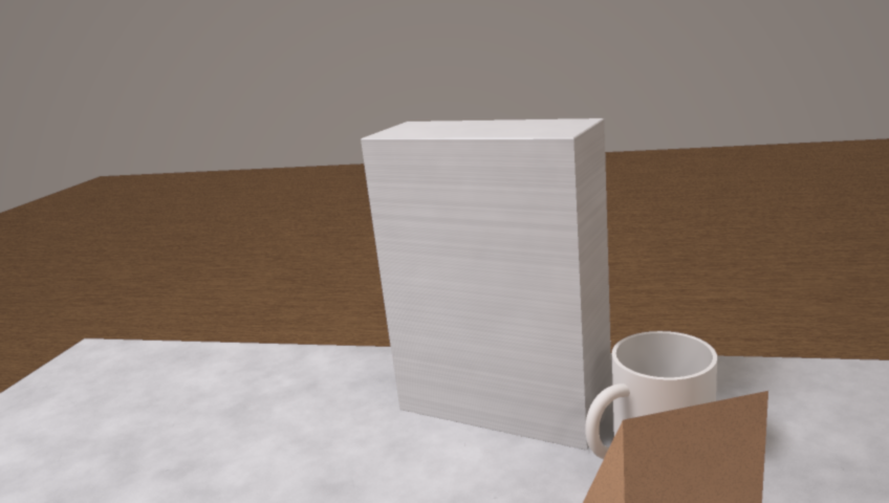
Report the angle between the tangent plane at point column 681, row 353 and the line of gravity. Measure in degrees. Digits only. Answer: 0
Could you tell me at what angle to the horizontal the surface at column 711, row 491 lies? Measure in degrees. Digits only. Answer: 90
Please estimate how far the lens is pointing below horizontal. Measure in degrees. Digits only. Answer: 20
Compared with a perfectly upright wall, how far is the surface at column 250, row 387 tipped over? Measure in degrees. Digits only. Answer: 90
